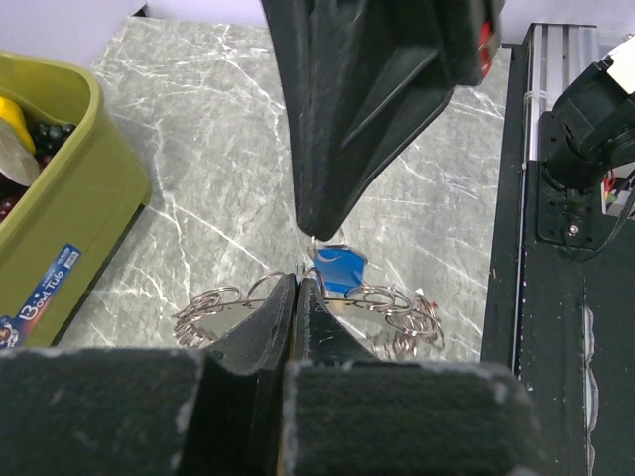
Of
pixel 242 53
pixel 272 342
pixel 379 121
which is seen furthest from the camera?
pixel 242 53

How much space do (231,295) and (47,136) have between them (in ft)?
1.117

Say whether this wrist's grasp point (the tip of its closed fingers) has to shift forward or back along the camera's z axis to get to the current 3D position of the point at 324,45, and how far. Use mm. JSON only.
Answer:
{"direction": "back", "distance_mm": 34}

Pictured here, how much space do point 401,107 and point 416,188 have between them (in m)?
0.364

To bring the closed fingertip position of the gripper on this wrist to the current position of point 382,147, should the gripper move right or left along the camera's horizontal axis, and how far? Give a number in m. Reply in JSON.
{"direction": "right", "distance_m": 0.032}

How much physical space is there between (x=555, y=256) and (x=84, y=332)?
0.560m

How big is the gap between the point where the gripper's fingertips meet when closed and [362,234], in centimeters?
34.0

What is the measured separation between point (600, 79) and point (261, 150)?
40.0 centimetres

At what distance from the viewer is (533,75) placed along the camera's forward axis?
565 mm

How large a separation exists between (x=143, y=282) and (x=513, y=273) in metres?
0.446

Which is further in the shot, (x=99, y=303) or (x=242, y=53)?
(x=242, y=53)

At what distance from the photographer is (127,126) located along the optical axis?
61.3 centimetres

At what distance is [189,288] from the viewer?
0.476 metres

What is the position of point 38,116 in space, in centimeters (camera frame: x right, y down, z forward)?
(-39.1, -17.4, 54.0)

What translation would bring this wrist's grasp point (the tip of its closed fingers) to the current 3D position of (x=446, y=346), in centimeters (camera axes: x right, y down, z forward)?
(14.5, 9.5, 26.2)

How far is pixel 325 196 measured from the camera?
0.137 m

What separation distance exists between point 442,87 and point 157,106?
1.931 feet

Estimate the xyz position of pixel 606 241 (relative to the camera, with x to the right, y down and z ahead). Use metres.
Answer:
(0.299, 0.001, 0.396)

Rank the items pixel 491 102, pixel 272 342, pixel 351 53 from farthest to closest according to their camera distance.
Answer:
pixel 491 102 → pixel 351 53 → pixel 272 342

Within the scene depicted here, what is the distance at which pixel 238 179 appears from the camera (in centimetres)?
54.1

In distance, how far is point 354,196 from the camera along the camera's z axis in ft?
0.493

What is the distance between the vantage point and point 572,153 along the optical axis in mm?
425

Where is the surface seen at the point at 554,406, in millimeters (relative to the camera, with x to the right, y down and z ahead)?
(232, 161, 374)

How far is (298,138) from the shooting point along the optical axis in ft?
0.440

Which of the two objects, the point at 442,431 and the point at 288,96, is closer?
the point at 442,431

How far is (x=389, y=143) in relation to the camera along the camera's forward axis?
153 millimetres

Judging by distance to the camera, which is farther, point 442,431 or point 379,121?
point 379,121
